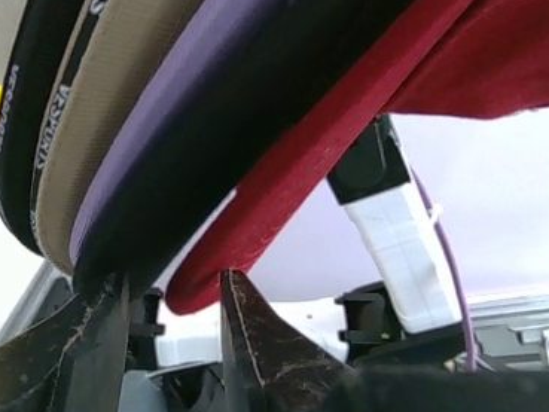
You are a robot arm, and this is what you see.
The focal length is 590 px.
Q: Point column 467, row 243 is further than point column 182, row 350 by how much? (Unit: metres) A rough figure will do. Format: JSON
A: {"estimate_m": 0.32}
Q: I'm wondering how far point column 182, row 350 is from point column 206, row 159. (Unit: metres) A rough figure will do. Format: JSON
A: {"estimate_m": 0.51}
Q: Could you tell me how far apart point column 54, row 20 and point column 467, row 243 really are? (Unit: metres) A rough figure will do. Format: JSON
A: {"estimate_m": 0.89}
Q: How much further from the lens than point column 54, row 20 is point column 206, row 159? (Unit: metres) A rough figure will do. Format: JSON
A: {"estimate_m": 0.02}
